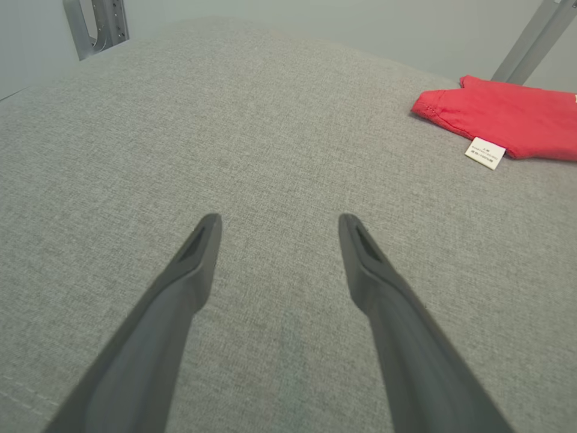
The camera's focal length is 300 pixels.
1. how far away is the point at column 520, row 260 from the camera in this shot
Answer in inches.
Looks like 7.5 inches.
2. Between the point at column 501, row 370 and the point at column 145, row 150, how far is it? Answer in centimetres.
Close to 24.2 centimetres.
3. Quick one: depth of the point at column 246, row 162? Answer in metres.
About 0.200 metres.
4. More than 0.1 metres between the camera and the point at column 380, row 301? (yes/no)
no
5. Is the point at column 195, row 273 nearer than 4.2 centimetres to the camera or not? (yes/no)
no
